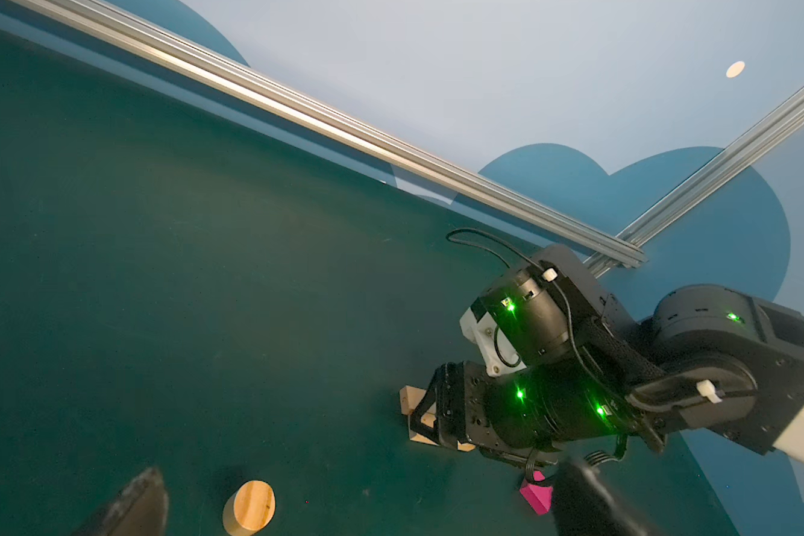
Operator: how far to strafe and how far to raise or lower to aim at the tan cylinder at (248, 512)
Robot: Left: 2.9 inches and down: 7.4 inches
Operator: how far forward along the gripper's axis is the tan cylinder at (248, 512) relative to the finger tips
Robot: 4.4 inches
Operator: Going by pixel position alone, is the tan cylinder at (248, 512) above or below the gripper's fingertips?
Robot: Below
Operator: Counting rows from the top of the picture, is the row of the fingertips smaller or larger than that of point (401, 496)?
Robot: Smaller
